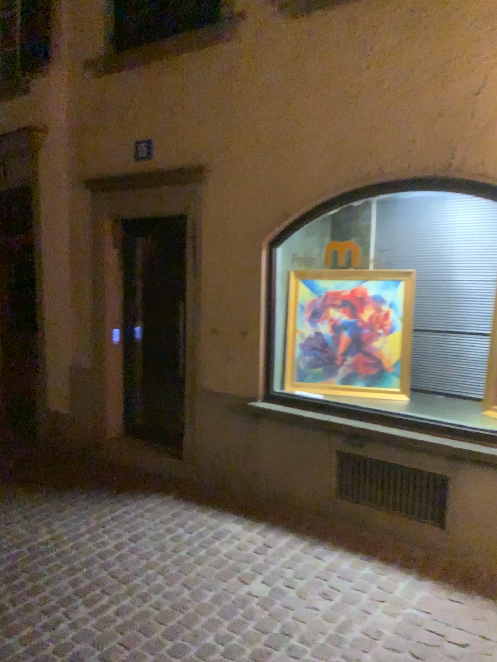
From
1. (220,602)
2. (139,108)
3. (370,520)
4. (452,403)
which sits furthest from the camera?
(139,108)

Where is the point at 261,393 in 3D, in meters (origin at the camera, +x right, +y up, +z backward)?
(0.10, -0.49, -3.92)

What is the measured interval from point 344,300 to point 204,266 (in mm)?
1049

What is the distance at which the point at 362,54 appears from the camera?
10.8 ft

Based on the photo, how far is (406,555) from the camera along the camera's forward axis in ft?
10.2

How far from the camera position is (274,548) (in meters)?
3.22

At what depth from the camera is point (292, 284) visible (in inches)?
160

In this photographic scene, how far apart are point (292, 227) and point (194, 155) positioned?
998 millimetres

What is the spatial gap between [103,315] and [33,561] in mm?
2171

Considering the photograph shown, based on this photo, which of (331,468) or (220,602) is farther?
(331,468)

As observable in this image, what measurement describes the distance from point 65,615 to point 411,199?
134 inches

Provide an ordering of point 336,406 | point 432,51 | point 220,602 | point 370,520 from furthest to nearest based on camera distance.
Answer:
point 336,406
point 370,520
point 432,51
point 220,602

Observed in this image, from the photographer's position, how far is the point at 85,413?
493 cm

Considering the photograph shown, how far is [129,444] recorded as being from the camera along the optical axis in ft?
16.0

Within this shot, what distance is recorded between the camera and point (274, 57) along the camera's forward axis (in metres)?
3.64

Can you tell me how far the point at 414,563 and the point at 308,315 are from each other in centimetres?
179

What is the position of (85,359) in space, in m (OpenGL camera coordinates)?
(-1.43, -0.32, -4.91)

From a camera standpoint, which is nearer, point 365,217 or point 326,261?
point 326,261

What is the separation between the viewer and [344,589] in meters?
2.81

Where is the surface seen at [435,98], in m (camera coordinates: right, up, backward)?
(1.02, 1.23, -3.04)

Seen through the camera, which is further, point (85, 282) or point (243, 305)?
point (85, 282)

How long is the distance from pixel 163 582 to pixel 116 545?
513 millimetres

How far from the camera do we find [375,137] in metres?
3.25
